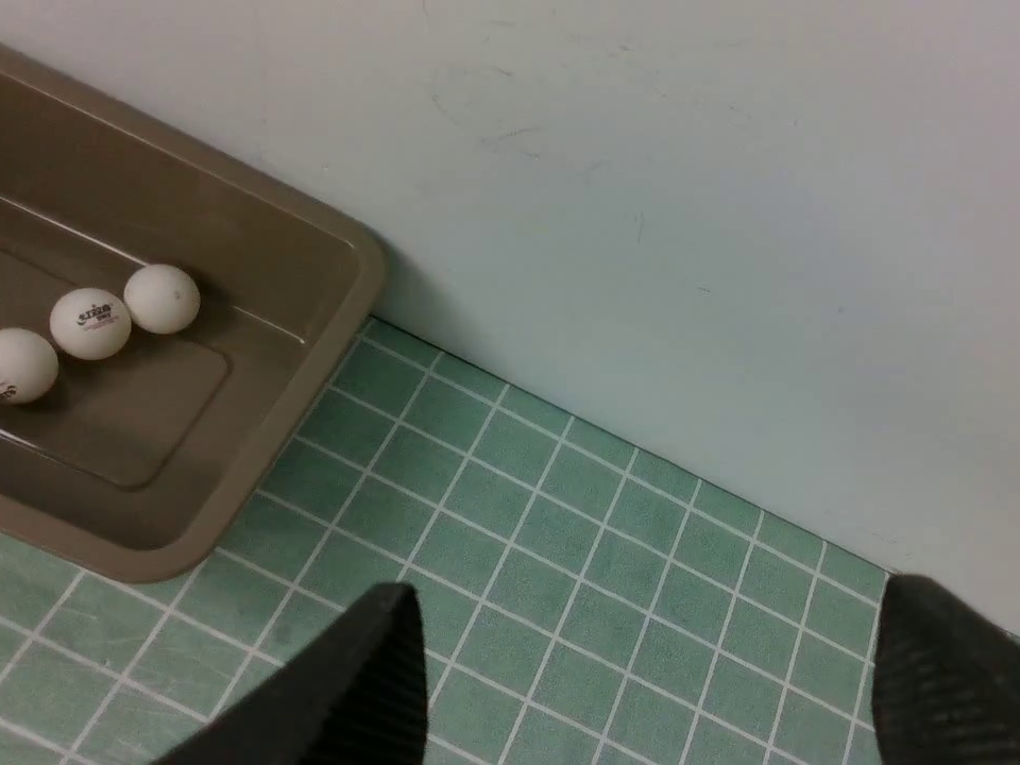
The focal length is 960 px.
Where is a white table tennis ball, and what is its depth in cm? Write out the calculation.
Pixel: (12, 362)
Opposite edges: (13, 328), (13, 403)
Size in the image = 403 - 328 = 75 px
Actual size ≈ 4.0 cm
Depth = focal length × actual size / size in the image = 960 × 4.0 / 75 = 51.2 cm
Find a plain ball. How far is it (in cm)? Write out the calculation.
Pixel: (158, 290)
Opposite edges: (149, 266), (176, 332)
Size in the image = √((176 - 149)² + (332 - 266)²) = 71 px
Actual size ≈ 4.0 cm
Depth = focal length × actual size / size in the image = 960 × 4.0 / 71 = 54.1 cm
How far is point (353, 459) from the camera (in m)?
0.58
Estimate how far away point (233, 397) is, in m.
0.57
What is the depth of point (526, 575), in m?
0.58
